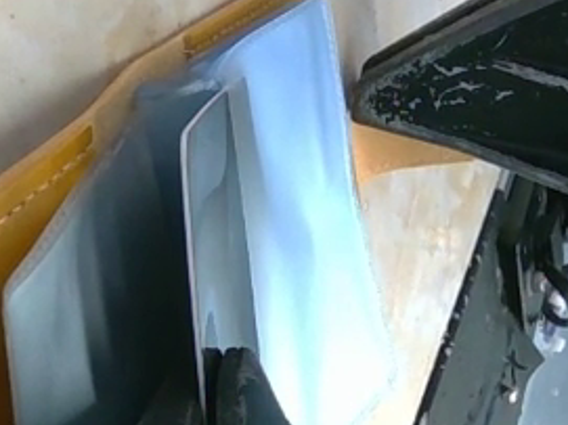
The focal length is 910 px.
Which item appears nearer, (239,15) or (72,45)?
(72,45)

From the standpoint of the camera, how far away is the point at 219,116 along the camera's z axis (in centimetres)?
14.9

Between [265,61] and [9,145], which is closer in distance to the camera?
[9,145]

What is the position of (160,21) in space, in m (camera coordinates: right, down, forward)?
(-0.021, -0.032, 0.154)

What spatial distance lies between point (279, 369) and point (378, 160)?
8.7 centimetres

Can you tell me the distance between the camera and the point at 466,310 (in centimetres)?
36.1

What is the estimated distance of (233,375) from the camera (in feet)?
0.424

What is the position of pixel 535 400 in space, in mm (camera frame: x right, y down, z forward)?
(138, 105, 507)

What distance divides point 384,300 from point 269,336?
10.6 cm

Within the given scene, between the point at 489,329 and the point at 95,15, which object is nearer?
the point at 95,15

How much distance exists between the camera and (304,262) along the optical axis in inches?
7.24

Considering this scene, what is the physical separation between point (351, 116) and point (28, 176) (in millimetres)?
132

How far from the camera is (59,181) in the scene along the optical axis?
11.8cm

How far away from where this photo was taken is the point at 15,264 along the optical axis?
0.109 meters

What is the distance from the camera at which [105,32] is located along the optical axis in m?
0.140

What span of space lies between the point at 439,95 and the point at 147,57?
0.099 metres

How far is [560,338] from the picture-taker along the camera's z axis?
52.7 cm

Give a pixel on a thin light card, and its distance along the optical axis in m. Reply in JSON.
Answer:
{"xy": [210, 202], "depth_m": 0.146}
